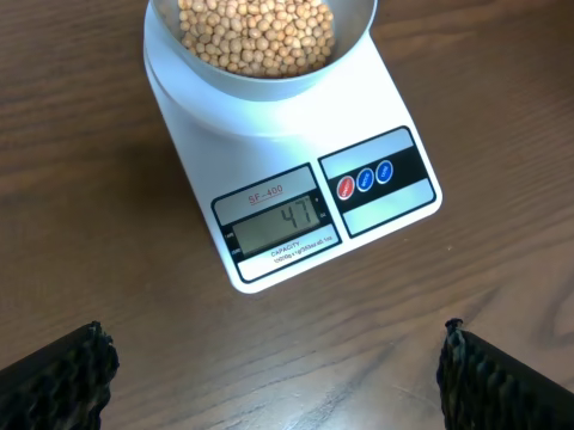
Check the photo: how much farther is point [571, 250] than the white scale at [289, 142]? 38 mm
In this picture, how far from the camera is point [153, 48]? 227 mm
From this vantage point, how far off is point [407, 105]? 289 mm
Tell me the distance between the camera and point [571, 42]. 322 mm
